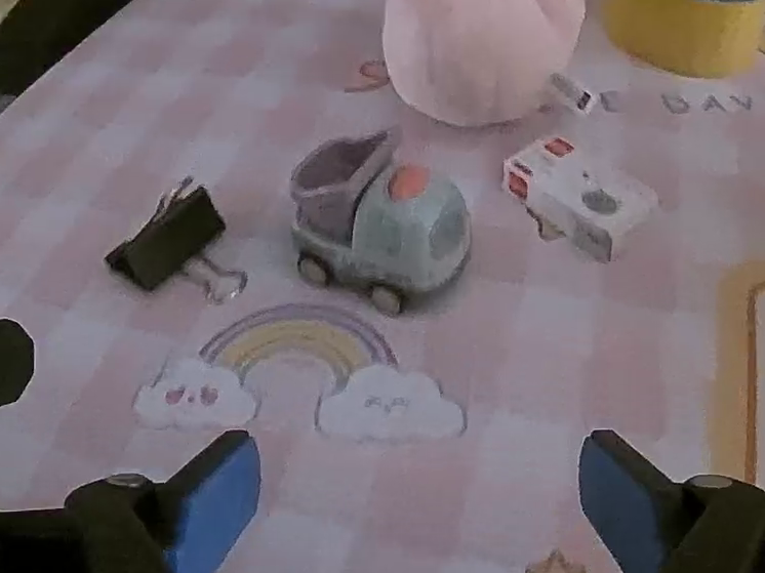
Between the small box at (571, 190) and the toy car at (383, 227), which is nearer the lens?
The toy car.
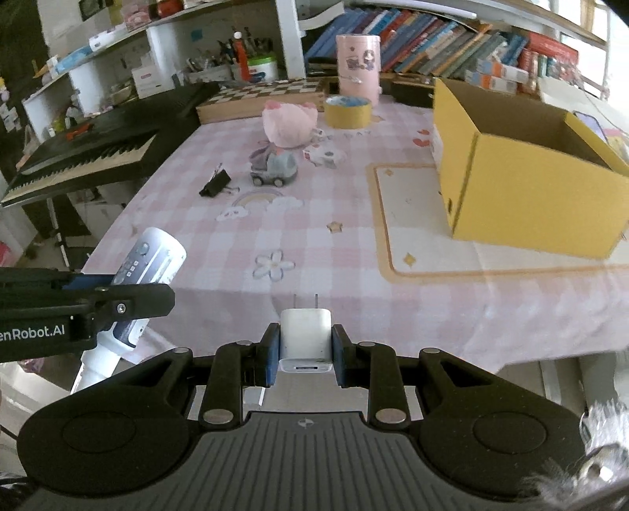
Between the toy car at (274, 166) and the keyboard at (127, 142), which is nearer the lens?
The toy car.
